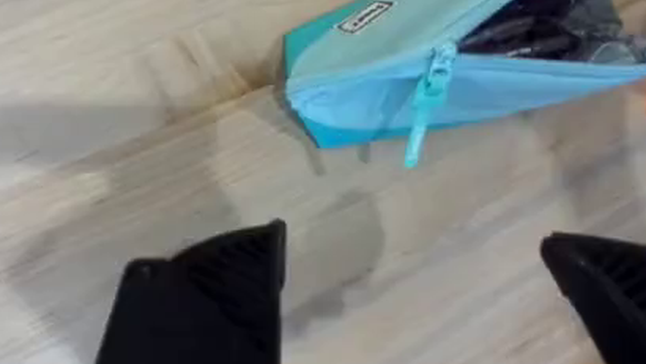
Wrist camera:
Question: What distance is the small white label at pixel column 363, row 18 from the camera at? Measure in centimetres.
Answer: 34.2 cm

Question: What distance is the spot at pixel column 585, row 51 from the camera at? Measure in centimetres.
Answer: 40.7 cm

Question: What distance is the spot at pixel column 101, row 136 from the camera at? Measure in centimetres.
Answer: 32.0 cm

